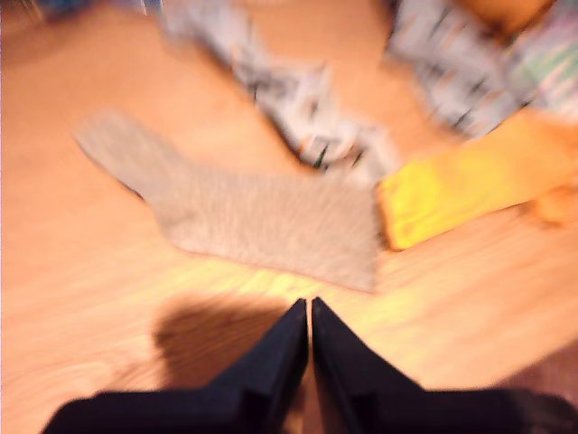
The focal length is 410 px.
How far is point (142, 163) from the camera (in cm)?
29.7
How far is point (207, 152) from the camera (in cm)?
30.6
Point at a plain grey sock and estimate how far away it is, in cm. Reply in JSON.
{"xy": [263, 218], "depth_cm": 27.5}
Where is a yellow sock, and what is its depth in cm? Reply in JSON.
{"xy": [461, 185], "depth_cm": 28.3}
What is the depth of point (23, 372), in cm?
23.1
